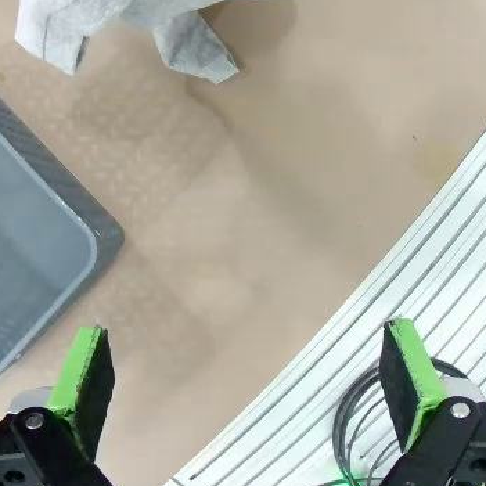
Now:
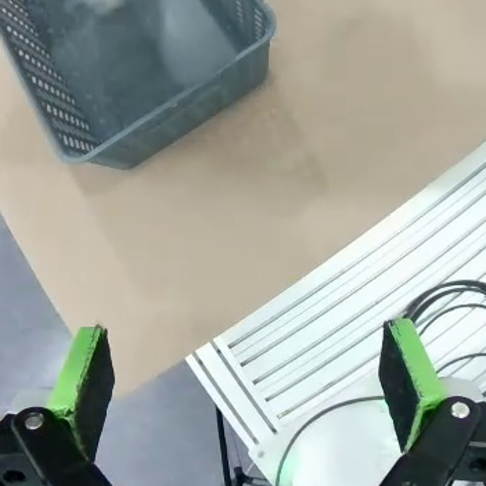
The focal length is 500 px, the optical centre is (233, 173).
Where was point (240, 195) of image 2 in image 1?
[130, 373]
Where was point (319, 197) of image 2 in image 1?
[211, 360]
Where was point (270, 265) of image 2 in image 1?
[179, 431]
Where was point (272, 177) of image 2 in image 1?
[157, 349]
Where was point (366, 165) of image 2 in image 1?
[254, 316]
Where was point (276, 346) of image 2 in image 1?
[218, 459]
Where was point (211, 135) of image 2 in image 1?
[83, 316]
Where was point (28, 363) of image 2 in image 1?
hidden
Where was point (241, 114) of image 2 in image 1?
[108, 288]
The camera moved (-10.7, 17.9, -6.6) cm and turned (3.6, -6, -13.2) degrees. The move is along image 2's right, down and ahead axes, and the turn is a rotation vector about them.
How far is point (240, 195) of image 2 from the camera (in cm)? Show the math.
Same point in image 1: (130, 373)
Lens distortion: too large to triangulate
Estimated depth ≈ 52.3 cm
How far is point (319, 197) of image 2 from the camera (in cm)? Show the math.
Same point in image 1: (211, 360)
Lens distortion: too large to triangulate
Estimated depth ≈ 51.4 cm
